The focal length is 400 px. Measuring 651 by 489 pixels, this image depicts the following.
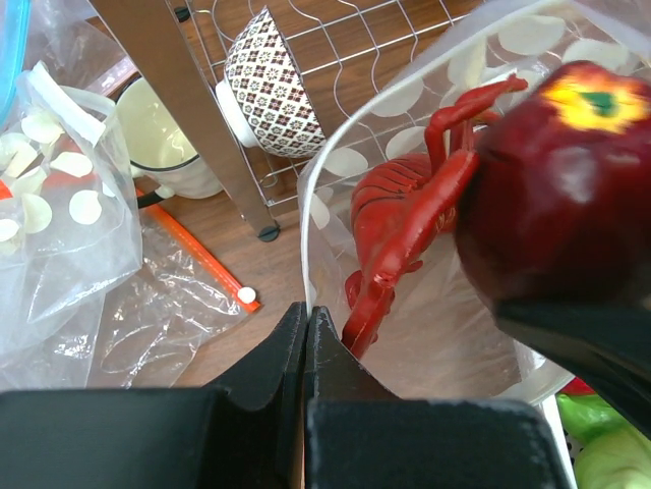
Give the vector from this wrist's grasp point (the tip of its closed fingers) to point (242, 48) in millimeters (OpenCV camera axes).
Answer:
(-53, -160, 120)

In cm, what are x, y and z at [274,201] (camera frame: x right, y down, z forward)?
(-5.5, -4.4, 37.5)

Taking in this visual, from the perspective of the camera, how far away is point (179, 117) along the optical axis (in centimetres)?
16.8

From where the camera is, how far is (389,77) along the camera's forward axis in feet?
1.206

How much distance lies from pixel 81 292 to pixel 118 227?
0.056m

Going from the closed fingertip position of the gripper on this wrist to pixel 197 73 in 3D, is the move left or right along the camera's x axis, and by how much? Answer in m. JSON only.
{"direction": "left", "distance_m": 0.043}

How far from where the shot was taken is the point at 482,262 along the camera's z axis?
0.123 m

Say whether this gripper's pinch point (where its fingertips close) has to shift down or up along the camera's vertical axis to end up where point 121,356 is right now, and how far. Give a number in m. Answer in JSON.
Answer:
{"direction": "down", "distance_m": 0.066}

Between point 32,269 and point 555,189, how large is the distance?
0.340 meters

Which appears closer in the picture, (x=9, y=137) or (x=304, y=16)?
(x=9, y=137)

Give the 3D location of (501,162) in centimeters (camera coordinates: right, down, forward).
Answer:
(4.6, -2.3, 10.8)

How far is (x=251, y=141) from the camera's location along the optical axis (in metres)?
0.299

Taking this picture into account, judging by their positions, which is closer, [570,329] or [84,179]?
[570,329]

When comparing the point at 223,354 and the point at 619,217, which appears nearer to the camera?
the point at 619,217

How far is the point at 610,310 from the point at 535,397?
0.088 meters

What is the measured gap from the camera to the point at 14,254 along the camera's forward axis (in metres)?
0.265

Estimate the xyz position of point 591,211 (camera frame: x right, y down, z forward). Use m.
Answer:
(0.063, -0.009, 0.095)

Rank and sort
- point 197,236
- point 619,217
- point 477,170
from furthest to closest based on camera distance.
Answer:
point 197,236 > point 477,170 > point 619,217

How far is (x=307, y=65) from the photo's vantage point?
373mm

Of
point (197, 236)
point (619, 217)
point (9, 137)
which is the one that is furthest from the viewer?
point (197, 236)

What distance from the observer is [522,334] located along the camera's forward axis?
11.8 centimetres

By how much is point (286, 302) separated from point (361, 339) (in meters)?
0.250

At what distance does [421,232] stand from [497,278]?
0.094 ft

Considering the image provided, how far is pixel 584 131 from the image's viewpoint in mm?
96

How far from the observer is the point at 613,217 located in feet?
0.308

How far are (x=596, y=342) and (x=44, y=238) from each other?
35.1 centimetres

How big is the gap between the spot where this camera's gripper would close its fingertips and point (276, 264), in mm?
230
